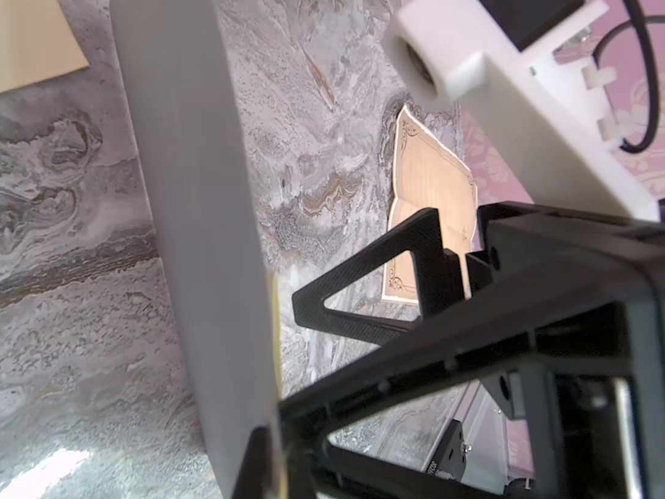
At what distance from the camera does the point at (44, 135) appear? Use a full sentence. Judging by eye, the point at (44, 135) is 149 mm from the camera.
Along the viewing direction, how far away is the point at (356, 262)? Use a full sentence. In this image, the depth of the point at (356, 262) is roughly 194 mm.
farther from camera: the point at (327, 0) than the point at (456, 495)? yep
